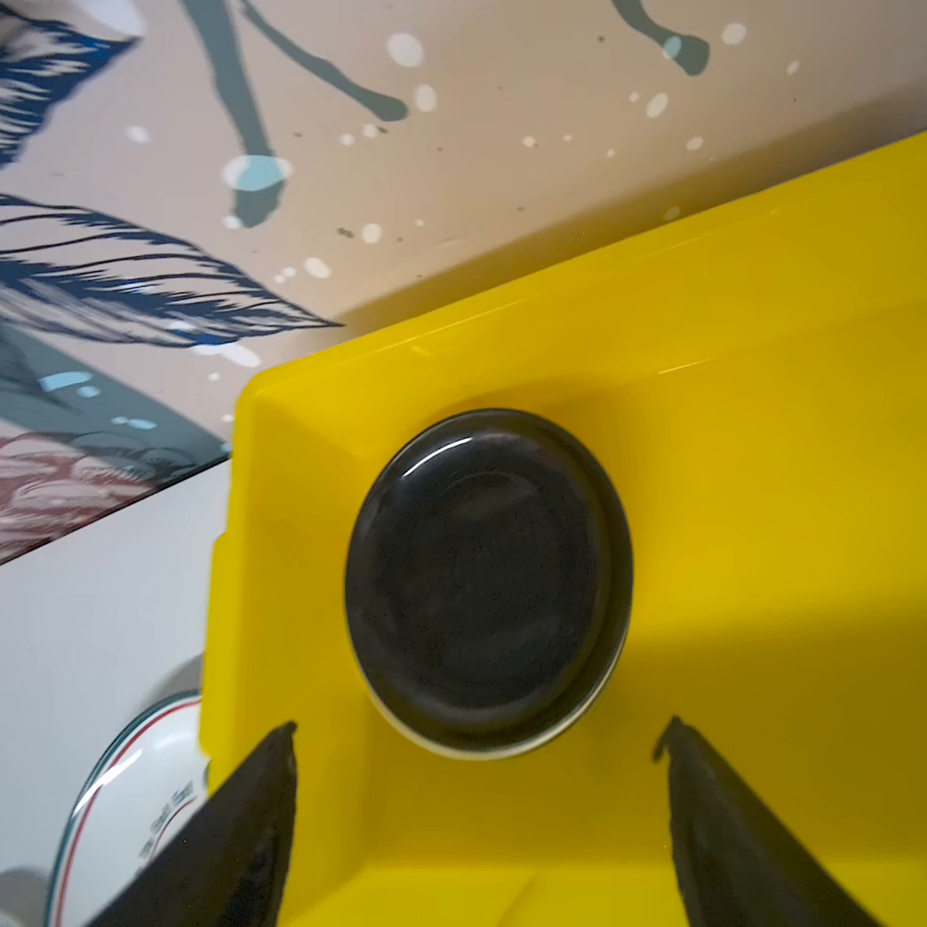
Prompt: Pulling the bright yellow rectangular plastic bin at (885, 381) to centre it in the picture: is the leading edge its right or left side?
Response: Left

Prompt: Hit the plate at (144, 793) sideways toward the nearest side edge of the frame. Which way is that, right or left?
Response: Left

